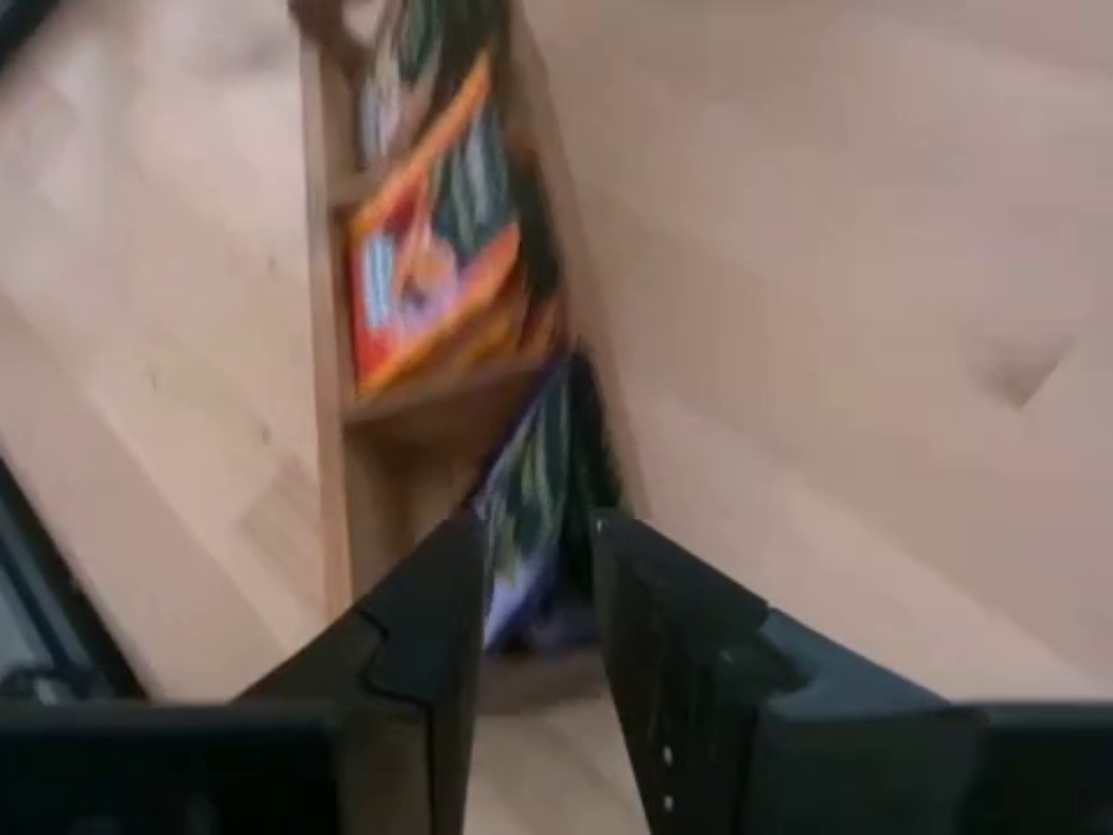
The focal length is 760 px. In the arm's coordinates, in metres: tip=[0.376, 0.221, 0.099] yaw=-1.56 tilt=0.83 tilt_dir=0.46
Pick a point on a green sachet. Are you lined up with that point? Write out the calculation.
Green sachet: pixel (532, 502)
Going straight down, the gripper lands at: (702, 621)
Gap right in the image ~ -0.022 m
Gap up in the image ~ 0.020 m
Image right, in the arm's axes = (cos(yaw), sin(yaw)) = (cos(-1.56), sin(-1.56)) = (0.011, -1.000)
Image up, in the arm's axes = (-sin(yaw), cos(yaw)) = (1.000, 0.011)
Move = gap right * image right + gap up * image up = -0.022 * (0.011, -1.000) + 0.020 * (1.000, 0.011) = (0.020, 0.022) m
Goal = tip + move = (0.376, 0.221) + (0.020, 0.022) = (0.396, 0.243) m
Distance to move = sqrt(0.020**2 + 0.022**2) = 0.030 m
Lined up (within 0.02 m)? 0.030 >= 0.02, so no
